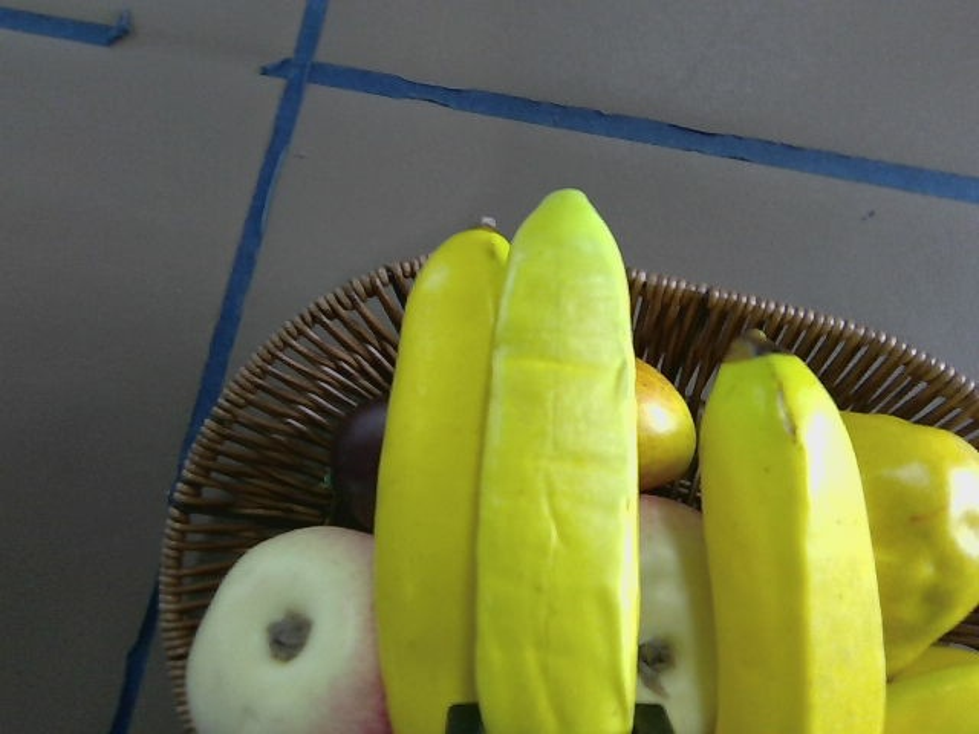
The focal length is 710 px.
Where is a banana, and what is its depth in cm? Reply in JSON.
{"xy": [787, 531], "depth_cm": 16.0}
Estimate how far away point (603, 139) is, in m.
0.29
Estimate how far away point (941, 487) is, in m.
0.18
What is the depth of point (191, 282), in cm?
30.6
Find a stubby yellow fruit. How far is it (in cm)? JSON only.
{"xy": [664, 421], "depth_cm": 22.6}
